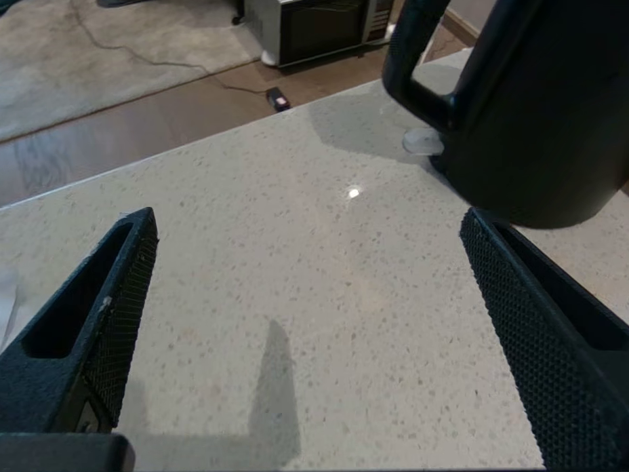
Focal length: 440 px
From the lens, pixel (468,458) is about 244 mm away.
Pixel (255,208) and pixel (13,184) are 1400 mm apart.
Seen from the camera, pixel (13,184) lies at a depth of 1347 mm.
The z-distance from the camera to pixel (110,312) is 90 mm.
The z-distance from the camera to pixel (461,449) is 247 mm.
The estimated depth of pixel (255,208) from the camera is 329 mm.
